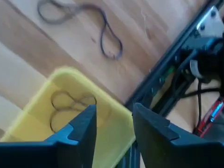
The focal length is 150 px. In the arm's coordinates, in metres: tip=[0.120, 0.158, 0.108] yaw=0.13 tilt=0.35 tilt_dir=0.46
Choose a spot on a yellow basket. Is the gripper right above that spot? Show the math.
Yellow basket: at (34, 126)
Spot straight below the gripper: (83, 77)
Error right in the image: about -0.071 m
Error up in the image: about -0.062 m
Image right, in the arm's axes = (cos(yaw), sin(yaw)) = (cos(0.13), sin(0.13)) = (0.992, 0.130)
Image up, in the arm's axes = (-sin(yaw), cos(yaw)) = (-0.130, 0.992)
Move = error right * image right + error up * image up = -0.071 * (0.992, 0.130) + (-0.062) * (-0.130, 0.992) = (-0.062, -0.071) m
Goal = tip + move = (0.120, 0.158) + (-0.062, -0.071) = (0.058, 0.087) m
Length of the move = sqrt((-0.062)^2 + (-0.071)^2) = 0.094 m
Lined up (within 0.02 m)? 0.094 >= 0.02, so no
